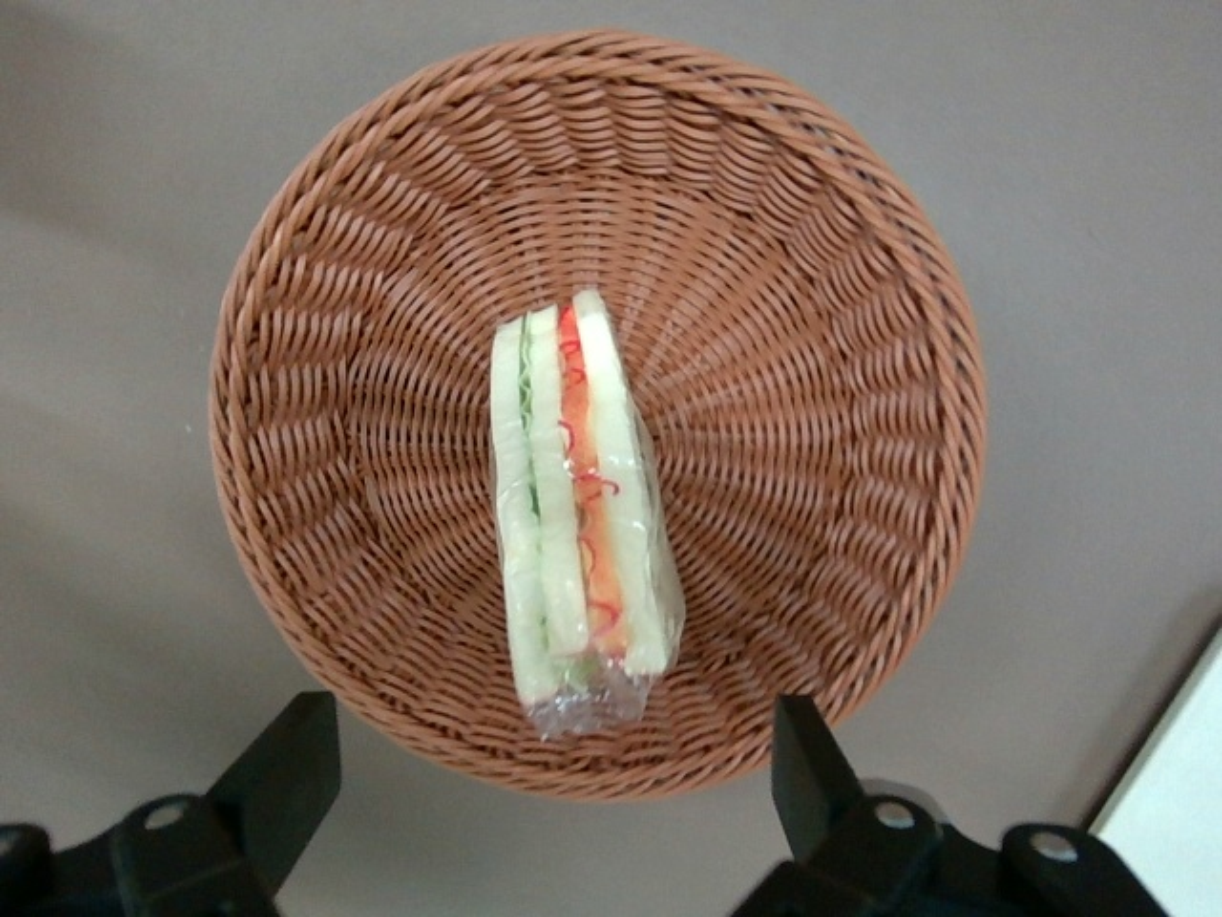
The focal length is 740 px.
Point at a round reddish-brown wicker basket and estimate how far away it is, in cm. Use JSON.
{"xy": [821, 383], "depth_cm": 30.7}
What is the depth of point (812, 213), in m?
0.272
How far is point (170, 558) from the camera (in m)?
0.358
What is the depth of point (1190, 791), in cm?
35.1
